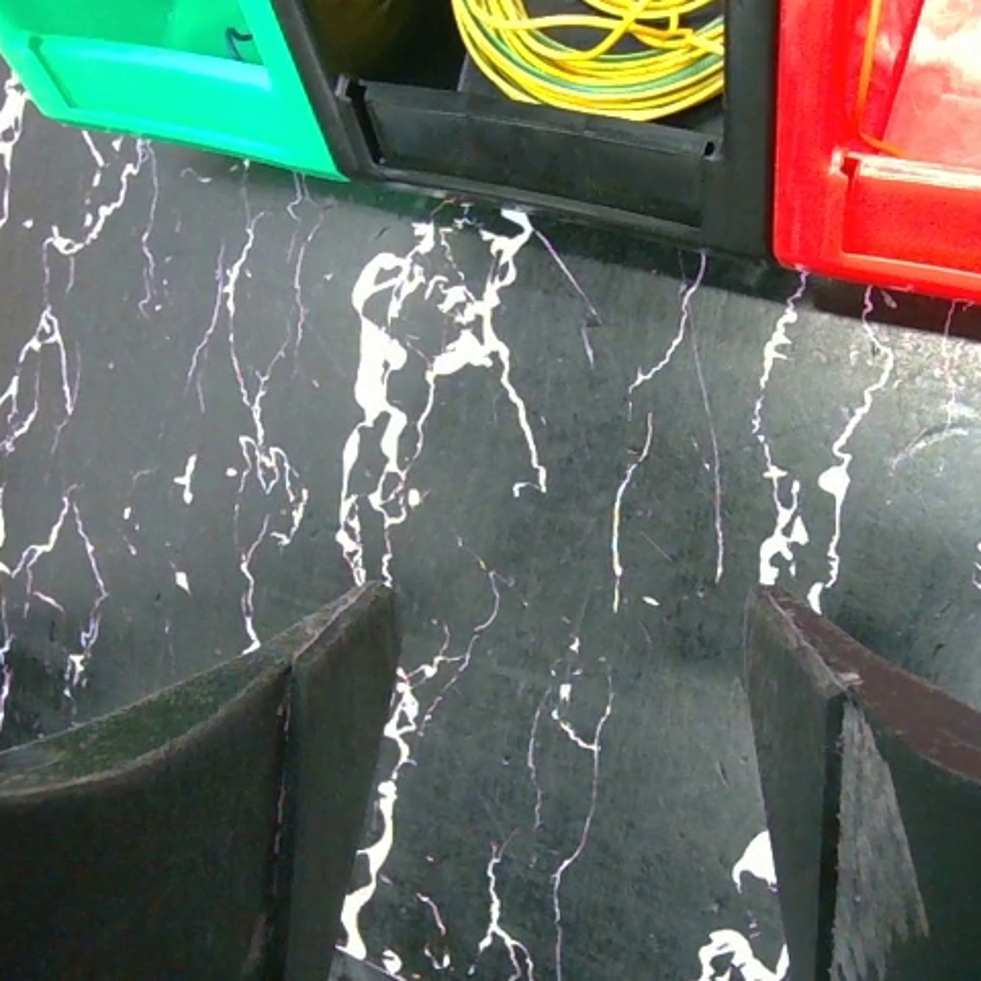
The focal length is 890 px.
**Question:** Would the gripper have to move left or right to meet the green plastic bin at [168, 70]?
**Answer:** Left, no doubt.

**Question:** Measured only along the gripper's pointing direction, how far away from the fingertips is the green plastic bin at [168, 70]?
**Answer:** The green plastic bin at [168, 70]: 16.1 cm.

